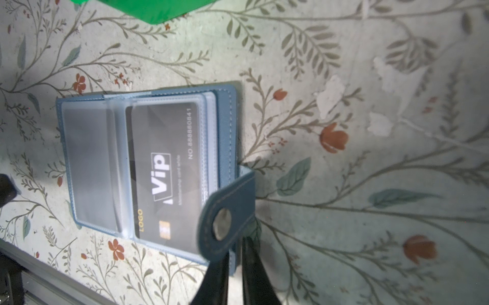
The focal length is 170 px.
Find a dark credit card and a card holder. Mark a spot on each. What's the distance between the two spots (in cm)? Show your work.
Dark credit card: pixel (162, 126), depth ≈ 10.4 cm
Card holder: pixel (131, 136), depth ≈ 11.3 cm
Offset across the image ≈ 2.4 cm
Depth offset = 11.3 − 10.4 = 0.9 cm
Straight-line distance = √(offset across the image² + depth offset²) = √(2.4² + 0.9²) = 2.6 cm
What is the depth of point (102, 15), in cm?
12.4
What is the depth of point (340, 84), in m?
0.078
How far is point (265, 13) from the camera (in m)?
0.086
